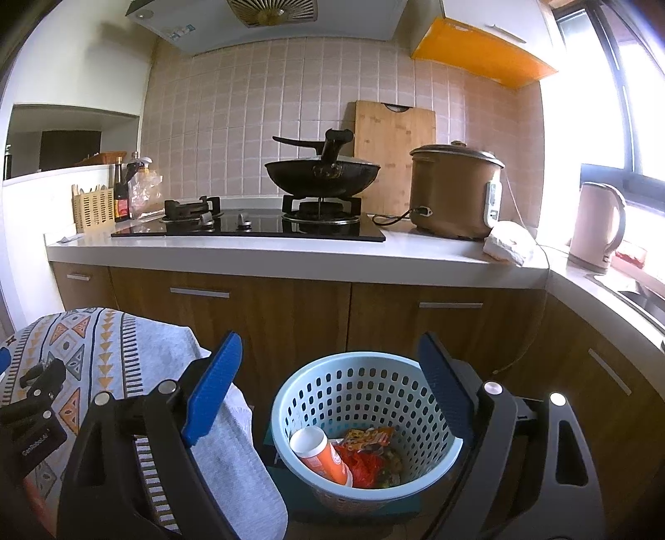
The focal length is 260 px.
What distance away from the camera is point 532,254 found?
16.68 inches

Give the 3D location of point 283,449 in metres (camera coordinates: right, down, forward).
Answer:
(-0.057, 0.211, 0.243)

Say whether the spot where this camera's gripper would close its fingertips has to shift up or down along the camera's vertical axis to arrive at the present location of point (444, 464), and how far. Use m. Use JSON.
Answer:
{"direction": "down", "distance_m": 0.190}

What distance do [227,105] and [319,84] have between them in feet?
1.253

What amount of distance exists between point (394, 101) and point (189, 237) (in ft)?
2.841

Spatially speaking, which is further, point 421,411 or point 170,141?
point 170,141

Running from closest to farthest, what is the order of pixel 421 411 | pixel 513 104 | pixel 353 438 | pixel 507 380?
1. pixel 421 411
2. pixel 353 438
3. pixel 507 380
4. pixel 513 104

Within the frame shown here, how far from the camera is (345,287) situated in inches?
17.79

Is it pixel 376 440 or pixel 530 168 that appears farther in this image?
pixel 530 168

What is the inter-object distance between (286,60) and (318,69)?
142 millimetres

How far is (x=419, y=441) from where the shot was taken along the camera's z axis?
0.365m

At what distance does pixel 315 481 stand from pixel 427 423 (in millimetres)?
237

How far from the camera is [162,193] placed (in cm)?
92.7

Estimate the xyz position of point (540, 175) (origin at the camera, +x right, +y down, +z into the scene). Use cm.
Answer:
(83.1, -37.7, 71.3)

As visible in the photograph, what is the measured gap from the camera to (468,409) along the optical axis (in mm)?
63

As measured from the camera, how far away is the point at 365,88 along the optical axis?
0.801m

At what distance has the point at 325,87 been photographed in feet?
2.636

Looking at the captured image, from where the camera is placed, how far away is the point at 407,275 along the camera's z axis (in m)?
0.426

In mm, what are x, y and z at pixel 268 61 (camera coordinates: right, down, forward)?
(-258, -850, 756)

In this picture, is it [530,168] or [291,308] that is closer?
[291,308]

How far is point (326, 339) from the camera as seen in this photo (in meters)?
0.494

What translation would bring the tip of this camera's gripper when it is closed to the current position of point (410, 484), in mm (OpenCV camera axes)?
(84, 194, 65)

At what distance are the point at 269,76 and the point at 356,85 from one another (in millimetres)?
347

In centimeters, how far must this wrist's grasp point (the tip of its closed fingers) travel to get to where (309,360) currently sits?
41.8

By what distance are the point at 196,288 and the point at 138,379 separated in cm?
24.3

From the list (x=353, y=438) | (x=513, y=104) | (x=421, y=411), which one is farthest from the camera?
(x=513, y=104)

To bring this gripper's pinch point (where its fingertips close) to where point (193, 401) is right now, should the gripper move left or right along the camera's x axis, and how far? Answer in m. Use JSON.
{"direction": "left", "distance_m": 0.044}
